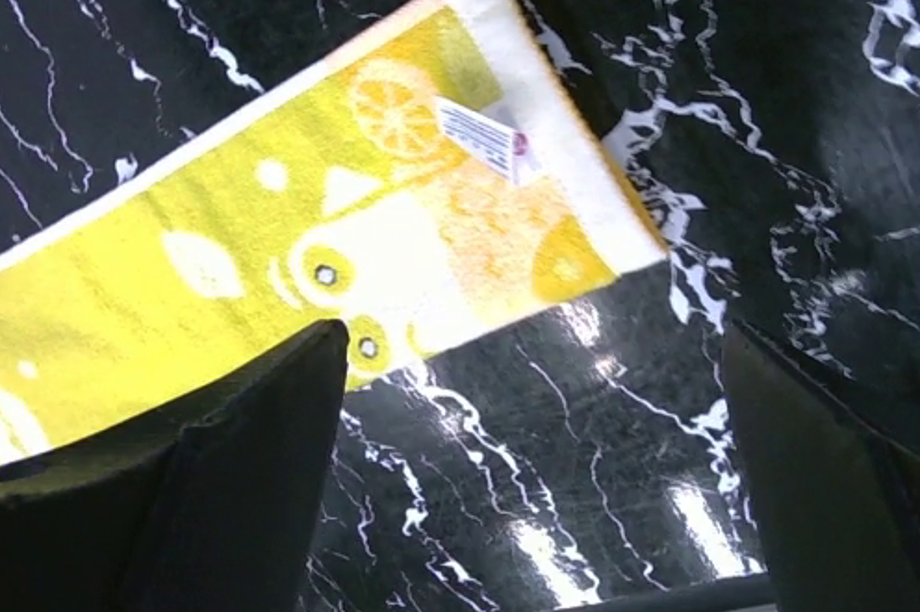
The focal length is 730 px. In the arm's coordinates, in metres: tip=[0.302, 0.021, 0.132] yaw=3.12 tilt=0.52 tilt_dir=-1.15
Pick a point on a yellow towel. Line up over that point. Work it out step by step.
Yellow towel: pixel (329, 201)
Going straight down, the gripper lands at: (611, 179)
Error right in the image ≈ -0.113 m
Error up in the image ≈ -0.019 m
Image right, in the arm's axes = (cos(yaw), sin(yaw)) = (cos(3.12), sin(3.12)) = (-1.000, 0.022)
Image up, in the arm's axes = (-sin(yaw), cos(yaw)) = (-0.022, -1.000)
Move = error right × image right + error up × image up = -0.113 × (-1.000, 0.022) + (-0.019) × (-0.022, -1.000) = (0.113, 0.017) m
New position = tip + move = (0.302, 0.021) + (0.113, 0.017) = (0.415, 0.038) m
Distance to move = √(0.113² + 0.017²) = 0.114 m
Already lined up (within 0.02 m)? 0.114 ≥ 0.02, so no
